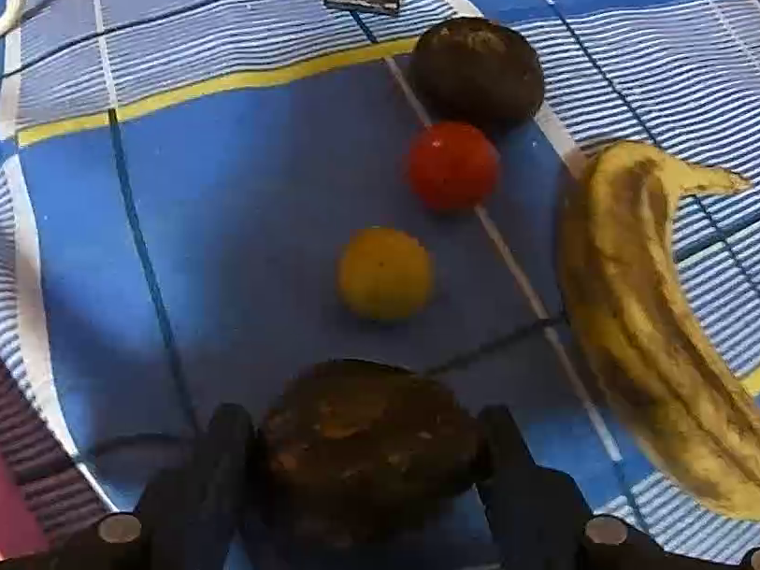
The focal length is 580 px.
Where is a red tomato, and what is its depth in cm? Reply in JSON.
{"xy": [451, 166], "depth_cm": 15.1}
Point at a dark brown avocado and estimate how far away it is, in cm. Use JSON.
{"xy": [369, 448], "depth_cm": 10.3}
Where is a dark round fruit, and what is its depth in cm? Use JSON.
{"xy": [478, 73], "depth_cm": 16.3}
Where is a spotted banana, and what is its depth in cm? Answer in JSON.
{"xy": [655, 325], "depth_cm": 12.4}
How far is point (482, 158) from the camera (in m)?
0.153
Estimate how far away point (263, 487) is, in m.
0.110
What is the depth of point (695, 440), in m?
0.115
